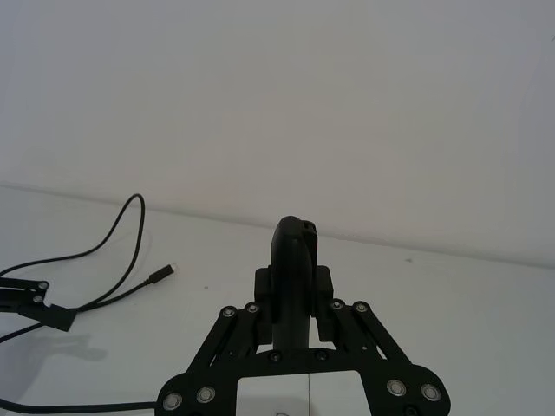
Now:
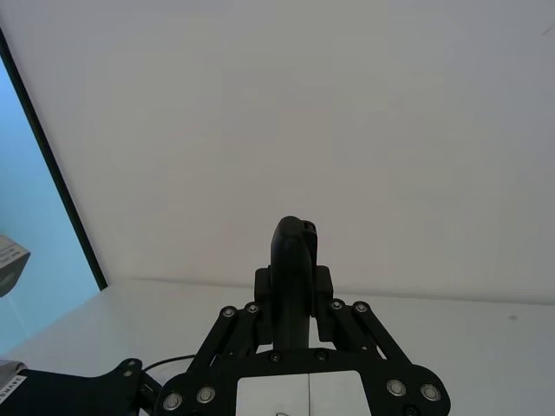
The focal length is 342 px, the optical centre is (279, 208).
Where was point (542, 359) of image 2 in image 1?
[427, 295]
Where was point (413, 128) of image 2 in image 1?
[356, 50]
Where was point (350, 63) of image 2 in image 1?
out of view
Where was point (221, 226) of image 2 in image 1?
[127, 130]
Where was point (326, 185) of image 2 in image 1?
[255, 98]
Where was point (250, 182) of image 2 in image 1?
[168, 80]
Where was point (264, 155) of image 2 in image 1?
[189, 50]
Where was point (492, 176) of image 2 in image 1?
[420, 118]
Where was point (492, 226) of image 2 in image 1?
[409, 171]
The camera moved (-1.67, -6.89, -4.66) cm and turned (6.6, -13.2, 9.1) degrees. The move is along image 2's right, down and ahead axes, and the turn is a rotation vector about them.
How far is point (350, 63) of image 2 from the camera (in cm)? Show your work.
Same point in image 1: out of view, so can't triangulate
Depth: about 49.0 cm
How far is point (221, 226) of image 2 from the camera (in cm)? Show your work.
Same point in image 1: (127, 130)
Lens distortion: small
Corrected for the turn = (127, 130) rotated by (-6.6, 13.2, -9.1) degrees = (209, 191)
Parallax in y = 191 - 226 = -35 px
Pixels from centre = 191 - 208 = -17 px
Depth = (focal length * move down - pixels from centre * move ahead) / parallax = (342 * (-6.89) - (-17) * (-4.66)) / (-35) = (-2356.38 - 79.22) / (-35) = -2435.6 / (-35) = 69.6 cm
